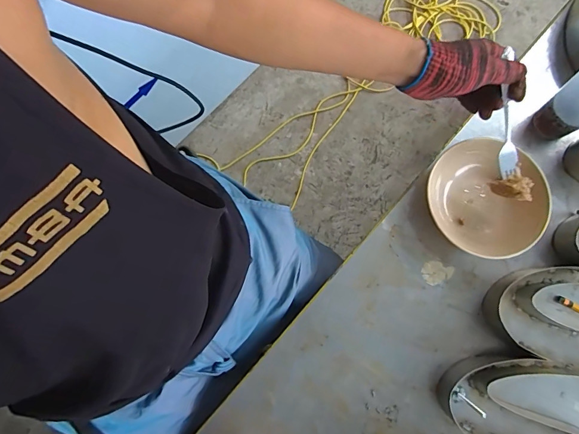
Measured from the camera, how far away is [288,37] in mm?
390

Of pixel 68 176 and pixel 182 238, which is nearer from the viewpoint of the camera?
pixel 68 176

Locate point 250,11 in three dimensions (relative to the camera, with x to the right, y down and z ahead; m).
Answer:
(-0.036, -0.199, 0.370)

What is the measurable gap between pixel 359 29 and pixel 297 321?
1.259 ft

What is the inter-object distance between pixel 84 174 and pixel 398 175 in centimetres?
123.7

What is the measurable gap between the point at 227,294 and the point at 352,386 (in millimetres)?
221

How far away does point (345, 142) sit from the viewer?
53.66 inches

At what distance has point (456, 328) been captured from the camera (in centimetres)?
51.9

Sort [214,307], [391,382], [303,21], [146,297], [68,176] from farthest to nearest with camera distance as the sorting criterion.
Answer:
[391,382] > [214,307] > [303,21] > [146,297] > [68,176]

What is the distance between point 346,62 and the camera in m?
0.414

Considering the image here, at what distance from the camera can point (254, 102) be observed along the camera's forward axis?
55.72 inches

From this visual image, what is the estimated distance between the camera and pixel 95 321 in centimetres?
27.9

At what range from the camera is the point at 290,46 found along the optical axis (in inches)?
15.59

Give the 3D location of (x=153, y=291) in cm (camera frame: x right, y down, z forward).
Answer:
(-10.2, 5.7, 29.8)

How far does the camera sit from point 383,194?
51.55 inches

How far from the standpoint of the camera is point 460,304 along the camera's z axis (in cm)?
52.4

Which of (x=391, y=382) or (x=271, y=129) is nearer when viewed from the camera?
(x=391, y=382)

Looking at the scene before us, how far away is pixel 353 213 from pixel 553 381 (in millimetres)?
865

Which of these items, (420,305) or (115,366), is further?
(420,305)

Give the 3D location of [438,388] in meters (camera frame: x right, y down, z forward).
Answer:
(0.209, 0.240, 0.510)

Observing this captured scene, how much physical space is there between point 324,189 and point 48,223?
1166mm

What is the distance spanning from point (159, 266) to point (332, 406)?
35.6 centimetres

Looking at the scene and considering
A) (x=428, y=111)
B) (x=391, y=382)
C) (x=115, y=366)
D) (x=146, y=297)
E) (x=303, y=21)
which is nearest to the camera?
(x=146, y=297)
